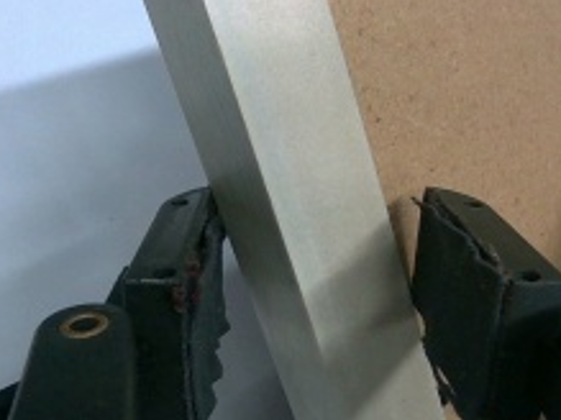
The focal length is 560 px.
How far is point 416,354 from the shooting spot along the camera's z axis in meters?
0.094

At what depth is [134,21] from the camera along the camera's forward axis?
0.222 meters

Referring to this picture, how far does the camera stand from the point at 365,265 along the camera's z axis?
92 millimetres

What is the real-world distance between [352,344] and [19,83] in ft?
0.523

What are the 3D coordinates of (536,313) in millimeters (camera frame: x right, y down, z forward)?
(33, 13, 72)

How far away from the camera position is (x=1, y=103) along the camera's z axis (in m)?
0.185

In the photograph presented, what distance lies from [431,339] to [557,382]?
22 mm

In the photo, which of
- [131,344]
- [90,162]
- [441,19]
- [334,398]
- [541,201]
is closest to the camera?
[131,344]

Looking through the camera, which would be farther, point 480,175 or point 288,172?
point 480,175

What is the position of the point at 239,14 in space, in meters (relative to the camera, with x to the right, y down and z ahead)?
(-0.006, -0.028, 0.079)

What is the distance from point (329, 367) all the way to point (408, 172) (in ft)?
0.141

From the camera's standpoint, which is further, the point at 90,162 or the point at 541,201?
the point at 90,162

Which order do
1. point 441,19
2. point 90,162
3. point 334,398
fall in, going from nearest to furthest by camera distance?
1. point 334,398
2. point 441,19
3. point 90,162

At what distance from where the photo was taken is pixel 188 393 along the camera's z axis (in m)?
0.078

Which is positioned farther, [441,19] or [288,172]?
[441,19]

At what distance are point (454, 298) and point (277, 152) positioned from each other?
0.034 m

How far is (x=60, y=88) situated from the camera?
196 mm

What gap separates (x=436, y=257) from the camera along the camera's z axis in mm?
90

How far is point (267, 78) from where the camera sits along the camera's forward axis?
81 millimetres

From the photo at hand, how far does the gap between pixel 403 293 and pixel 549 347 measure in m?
0.026

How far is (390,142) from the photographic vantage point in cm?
10.6

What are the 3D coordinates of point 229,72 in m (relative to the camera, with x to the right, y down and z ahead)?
(-0.007, -0.019, 0.078)

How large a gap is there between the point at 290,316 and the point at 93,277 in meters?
0.096
